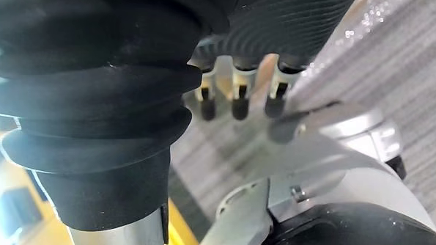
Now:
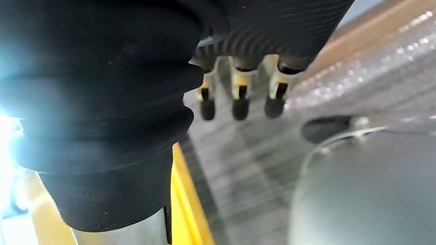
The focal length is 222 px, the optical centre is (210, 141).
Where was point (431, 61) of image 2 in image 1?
[365, 47]
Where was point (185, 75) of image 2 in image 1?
on the gripper
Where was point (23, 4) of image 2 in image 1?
on the gripper
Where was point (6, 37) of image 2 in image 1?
on the gripper
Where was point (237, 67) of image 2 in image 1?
on the gripper
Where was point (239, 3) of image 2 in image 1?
on the gripper
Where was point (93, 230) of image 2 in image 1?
on the gripper
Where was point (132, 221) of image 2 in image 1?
on the gripper
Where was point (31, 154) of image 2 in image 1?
on the gripper
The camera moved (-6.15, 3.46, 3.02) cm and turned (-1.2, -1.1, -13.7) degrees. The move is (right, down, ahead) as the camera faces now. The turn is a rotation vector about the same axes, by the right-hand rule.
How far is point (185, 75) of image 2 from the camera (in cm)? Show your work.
In image 1: it moves with the camera, so can't triangulate
Estimated depth: about 6.9 cm
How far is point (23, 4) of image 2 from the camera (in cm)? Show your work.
In image 1: it moves with the camera, so can't triangulate
Estimated depth: about 4.2 cm
